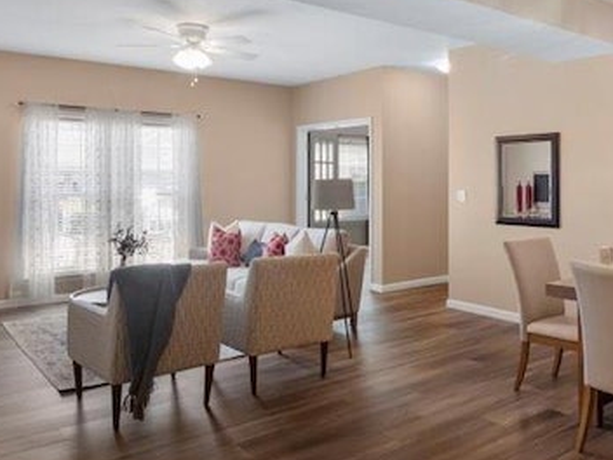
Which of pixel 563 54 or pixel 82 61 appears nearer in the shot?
pixel 563 54

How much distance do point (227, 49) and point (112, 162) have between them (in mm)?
2025

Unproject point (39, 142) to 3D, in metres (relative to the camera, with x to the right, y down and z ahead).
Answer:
(-2.80, -0.94, 6.55)

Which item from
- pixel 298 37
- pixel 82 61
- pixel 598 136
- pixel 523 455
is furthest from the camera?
pixel 82 61

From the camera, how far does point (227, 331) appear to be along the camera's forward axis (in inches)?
159

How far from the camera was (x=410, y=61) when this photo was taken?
6616 millimetres

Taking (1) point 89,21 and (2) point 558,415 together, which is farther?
(1) point 89,21

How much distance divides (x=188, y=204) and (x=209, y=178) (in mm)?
467

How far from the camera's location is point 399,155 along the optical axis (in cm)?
704

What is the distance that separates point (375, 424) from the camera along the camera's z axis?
329 cm

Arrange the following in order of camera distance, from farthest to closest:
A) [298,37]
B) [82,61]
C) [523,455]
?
[82,61] → [298,37] → [523,455]

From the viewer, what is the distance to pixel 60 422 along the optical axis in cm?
348

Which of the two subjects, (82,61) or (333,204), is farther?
(82,61)

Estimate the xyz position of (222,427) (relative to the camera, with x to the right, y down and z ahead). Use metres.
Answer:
(-0.44, 1.07, 3.33)

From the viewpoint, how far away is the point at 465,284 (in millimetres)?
5839

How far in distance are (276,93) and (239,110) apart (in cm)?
64

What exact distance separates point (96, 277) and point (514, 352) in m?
4.66

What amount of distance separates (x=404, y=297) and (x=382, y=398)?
311 centimetres

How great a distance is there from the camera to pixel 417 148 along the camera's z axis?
284 inches

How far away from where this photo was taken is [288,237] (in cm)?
554

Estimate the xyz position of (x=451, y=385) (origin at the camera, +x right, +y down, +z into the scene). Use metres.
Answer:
(0.95, 1.01, 3.83)

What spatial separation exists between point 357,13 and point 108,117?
424 centimetres

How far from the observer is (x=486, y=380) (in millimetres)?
3890
